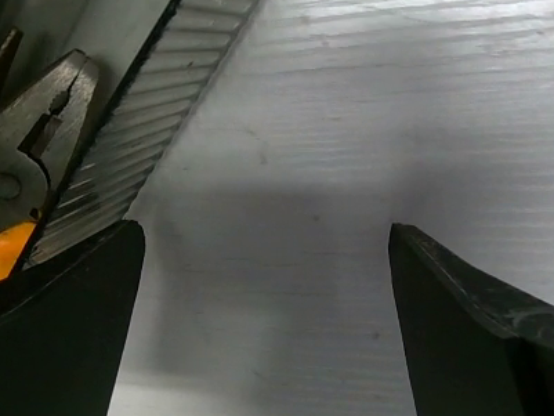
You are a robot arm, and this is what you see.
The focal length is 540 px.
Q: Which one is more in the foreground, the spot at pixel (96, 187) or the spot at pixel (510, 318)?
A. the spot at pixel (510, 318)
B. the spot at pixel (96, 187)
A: A
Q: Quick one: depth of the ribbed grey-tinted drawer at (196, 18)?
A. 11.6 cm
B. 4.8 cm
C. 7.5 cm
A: A
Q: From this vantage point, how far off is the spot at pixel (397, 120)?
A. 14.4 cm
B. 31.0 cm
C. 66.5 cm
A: A
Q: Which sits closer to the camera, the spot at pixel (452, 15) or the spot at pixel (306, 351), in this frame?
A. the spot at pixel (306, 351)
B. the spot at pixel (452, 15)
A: B
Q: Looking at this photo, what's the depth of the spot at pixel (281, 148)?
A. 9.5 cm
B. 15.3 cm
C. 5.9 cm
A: B
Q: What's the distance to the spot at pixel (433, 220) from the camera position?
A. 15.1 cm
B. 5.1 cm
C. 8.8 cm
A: A
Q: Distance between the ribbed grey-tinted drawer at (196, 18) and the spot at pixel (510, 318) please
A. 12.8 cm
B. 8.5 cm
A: B
